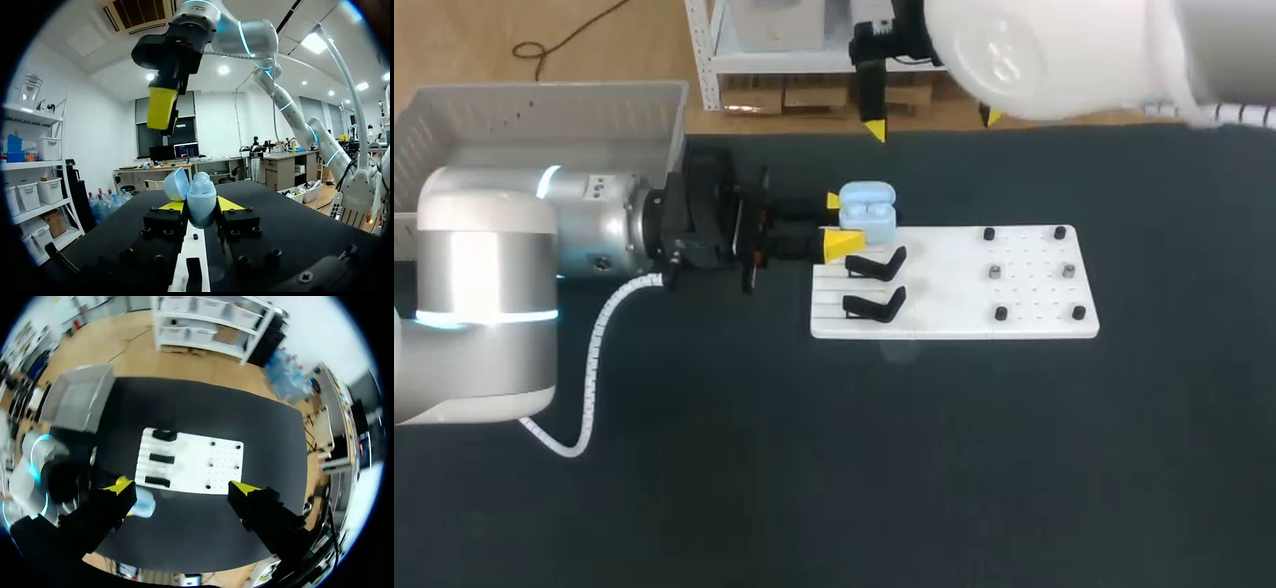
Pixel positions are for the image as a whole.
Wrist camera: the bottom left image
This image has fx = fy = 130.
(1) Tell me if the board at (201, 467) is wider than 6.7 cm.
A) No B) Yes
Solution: B)
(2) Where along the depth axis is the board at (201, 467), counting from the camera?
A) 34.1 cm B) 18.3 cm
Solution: A)
